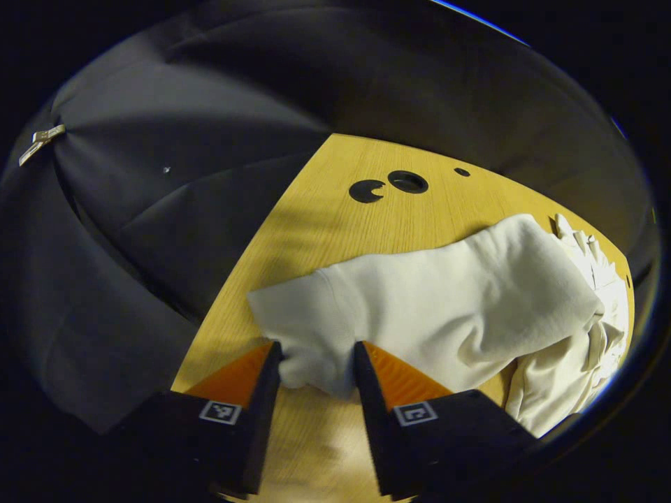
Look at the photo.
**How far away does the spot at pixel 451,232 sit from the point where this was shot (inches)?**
Approximately 9.0 in.

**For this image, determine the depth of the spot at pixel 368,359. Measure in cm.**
The camera is 11.6 cm from the spot at pixel 368,359.

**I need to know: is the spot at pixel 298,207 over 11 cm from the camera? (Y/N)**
Y

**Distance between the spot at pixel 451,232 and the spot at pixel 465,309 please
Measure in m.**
0.107 m or so.

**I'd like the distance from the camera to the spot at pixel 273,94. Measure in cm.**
Approximately 27.3 cm.

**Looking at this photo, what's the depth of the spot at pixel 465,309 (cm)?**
Somewhere near 16.2 cm.

